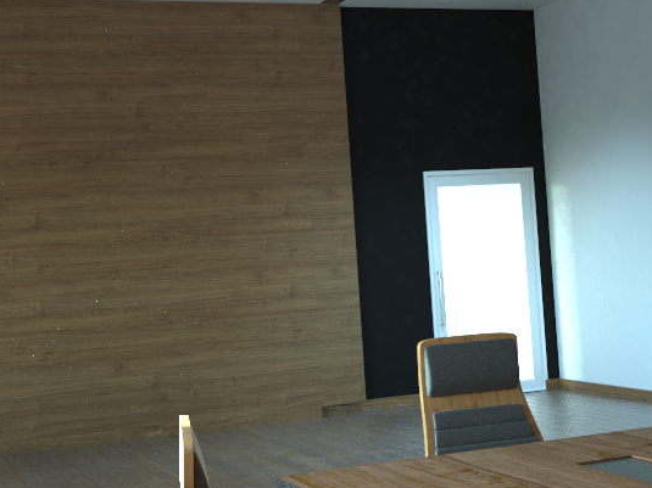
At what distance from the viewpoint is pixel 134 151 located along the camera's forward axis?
903cm

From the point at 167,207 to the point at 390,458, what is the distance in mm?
2963

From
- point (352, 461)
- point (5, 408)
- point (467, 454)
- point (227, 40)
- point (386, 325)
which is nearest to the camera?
point (467, 454)

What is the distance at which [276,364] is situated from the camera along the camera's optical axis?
31.1 feet

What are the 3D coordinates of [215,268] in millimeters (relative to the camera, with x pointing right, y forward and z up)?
(-958, 9276, -211)

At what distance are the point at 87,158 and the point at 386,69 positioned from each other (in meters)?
2.99

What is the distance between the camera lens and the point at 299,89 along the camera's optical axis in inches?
380

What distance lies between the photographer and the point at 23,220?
8.63m

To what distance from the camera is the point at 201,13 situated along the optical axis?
9.31 m

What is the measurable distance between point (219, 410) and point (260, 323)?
32.8 inches

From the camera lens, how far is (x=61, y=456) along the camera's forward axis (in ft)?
27.2

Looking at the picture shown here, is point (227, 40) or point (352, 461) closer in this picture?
point (352, 461)

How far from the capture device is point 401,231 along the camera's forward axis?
10.1 m

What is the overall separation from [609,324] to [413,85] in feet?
9.25

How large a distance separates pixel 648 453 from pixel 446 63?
745 cm

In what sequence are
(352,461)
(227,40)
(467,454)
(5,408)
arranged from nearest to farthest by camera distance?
(467,454) → (352,461) → (5,408) → (227,40)

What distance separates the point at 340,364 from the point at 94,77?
3.33 metres

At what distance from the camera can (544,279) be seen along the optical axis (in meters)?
10.7

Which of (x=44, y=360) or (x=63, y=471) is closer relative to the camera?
(x=63, y=471)

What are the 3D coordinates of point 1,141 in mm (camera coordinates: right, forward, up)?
(-2631, 8575, 832)

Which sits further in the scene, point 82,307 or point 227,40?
point 227,40

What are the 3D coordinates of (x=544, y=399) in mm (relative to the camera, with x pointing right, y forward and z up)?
(1969, 10047, -1416)

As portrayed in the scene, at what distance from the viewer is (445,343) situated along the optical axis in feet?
12.9
